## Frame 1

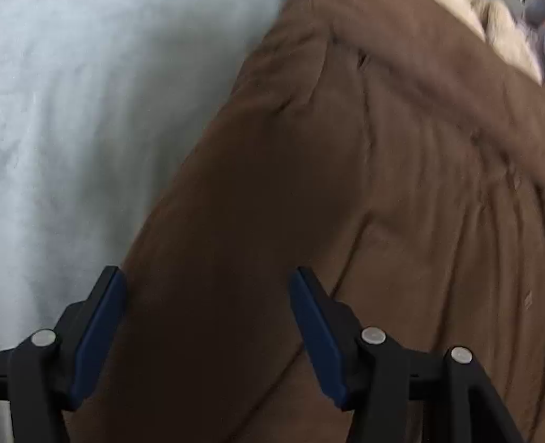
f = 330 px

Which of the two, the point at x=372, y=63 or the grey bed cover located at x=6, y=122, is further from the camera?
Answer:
The point at x=372, y=63
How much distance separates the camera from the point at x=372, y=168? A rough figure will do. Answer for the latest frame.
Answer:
18 cm
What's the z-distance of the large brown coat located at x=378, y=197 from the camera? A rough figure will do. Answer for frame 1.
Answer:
18 cm
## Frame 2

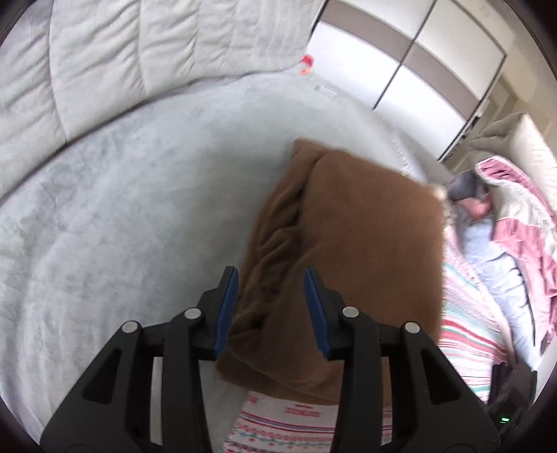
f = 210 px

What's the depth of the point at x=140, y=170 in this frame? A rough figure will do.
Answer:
23 cm
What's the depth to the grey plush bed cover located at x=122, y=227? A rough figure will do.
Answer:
19 cm
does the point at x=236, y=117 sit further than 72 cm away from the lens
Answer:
No
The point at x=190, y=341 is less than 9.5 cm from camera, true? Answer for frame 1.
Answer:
No
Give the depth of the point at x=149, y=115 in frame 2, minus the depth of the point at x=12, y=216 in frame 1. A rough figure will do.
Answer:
16 cm
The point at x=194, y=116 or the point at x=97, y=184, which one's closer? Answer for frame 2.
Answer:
The point at x=97, y=184
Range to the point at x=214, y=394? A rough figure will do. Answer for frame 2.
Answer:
13 cm
